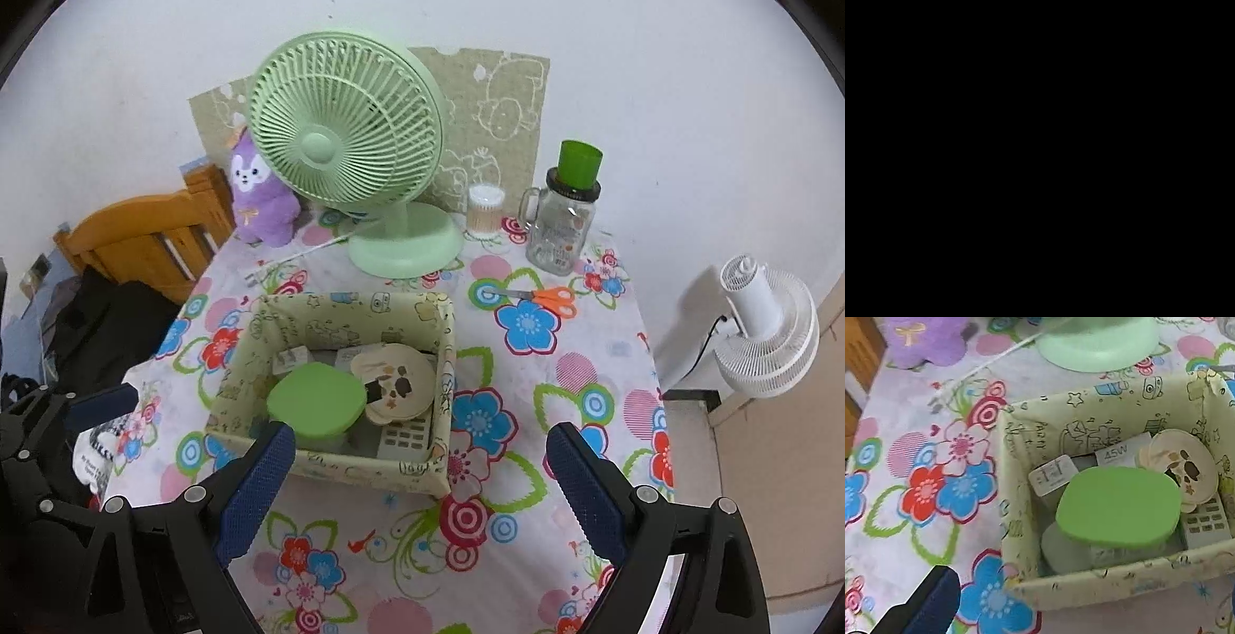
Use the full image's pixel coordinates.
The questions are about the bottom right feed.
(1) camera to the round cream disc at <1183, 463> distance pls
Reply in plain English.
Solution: The round cream disc at <1183, 463> sits 27.4 centimetres from the camera.
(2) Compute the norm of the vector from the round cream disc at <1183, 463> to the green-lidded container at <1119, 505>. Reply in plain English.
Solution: Taking depth into account, the round cream disc at <1183, 463> and the green-lidded container at <1119, 505> are 7.9 centimetres apart.
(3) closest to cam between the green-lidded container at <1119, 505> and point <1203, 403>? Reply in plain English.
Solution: Of the two, the green-lidded container at <1119, 505> and point <1203, 403>, the one nearest the camera is the green-lidded container at <1119, 505>.
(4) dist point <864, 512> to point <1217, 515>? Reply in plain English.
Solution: The segment joining point <864, 512> and point <1217, 515> has a length of 38.1 centimetres.
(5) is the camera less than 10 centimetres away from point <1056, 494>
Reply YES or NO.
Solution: NO
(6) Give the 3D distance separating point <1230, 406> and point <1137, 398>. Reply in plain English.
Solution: The segment joining point <1230, 406> and point <1137, 398> has a length of 7.9 centimetres.
